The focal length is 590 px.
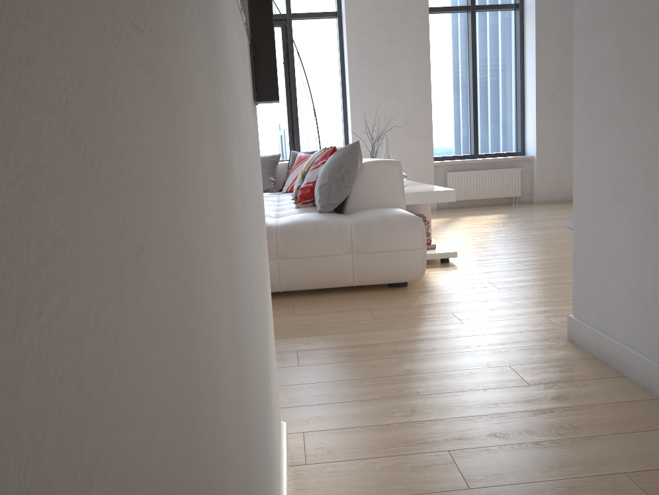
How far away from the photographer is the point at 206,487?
32cm

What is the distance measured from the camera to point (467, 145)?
25.2 ft

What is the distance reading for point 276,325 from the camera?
9.11 ft

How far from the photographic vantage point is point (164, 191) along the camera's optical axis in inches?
10.4

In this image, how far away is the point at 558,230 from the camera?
515 centimetres

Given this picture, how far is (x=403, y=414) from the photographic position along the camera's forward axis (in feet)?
5.81

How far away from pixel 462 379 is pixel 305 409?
559mm

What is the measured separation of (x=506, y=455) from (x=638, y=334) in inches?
28.0

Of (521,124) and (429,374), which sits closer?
(429,374)

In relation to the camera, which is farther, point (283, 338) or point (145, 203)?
point (283, 338)

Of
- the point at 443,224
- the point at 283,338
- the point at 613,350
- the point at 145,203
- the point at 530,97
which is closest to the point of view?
the point at 145,203

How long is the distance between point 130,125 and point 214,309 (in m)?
0.21

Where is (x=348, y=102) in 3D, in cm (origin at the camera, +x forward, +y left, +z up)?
(719, -23, 178)

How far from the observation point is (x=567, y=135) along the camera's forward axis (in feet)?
24.0

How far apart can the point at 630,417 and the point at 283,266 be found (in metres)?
1.95

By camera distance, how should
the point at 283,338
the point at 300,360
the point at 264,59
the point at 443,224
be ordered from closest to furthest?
the point at 264,59
the point at 300,360
the point at 283,338
the point at 443,224

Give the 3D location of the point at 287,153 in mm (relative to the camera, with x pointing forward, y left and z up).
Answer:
(7526, 539, 1206)

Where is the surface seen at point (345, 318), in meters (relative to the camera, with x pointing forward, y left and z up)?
(2.83, -0.08, -0.34)

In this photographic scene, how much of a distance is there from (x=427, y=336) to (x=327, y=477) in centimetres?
112

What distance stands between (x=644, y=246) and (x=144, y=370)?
6.31 ft

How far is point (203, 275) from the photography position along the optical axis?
36 cm

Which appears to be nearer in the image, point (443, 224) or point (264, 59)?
point (264, 59)

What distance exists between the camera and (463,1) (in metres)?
7.41
